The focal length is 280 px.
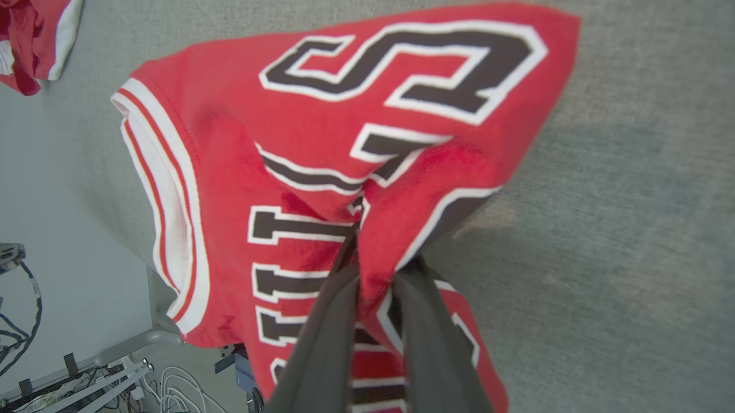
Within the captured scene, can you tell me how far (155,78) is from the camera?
0.13 m

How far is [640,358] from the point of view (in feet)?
0.30

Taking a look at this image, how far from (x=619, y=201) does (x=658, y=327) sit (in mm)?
44

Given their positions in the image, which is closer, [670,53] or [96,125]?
[670,53]

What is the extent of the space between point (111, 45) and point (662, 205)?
33.5 centimetres

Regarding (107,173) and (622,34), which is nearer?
(622,34)

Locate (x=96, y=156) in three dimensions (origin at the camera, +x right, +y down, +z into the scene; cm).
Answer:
(-25.3, -4.7, 25.6)

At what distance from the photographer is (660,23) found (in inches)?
3.04

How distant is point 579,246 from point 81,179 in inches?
16.69

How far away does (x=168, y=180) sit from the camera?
142mm

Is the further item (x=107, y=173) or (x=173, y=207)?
(x=107, y=173)

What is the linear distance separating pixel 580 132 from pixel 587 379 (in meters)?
0.09

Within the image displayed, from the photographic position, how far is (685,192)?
0.08 metres

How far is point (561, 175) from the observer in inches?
3.69

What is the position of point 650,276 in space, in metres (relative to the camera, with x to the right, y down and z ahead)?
(0.091, 0.022, 0.087)

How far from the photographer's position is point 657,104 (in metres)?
0.08

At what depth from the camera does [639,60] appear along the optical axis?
0.08 meters
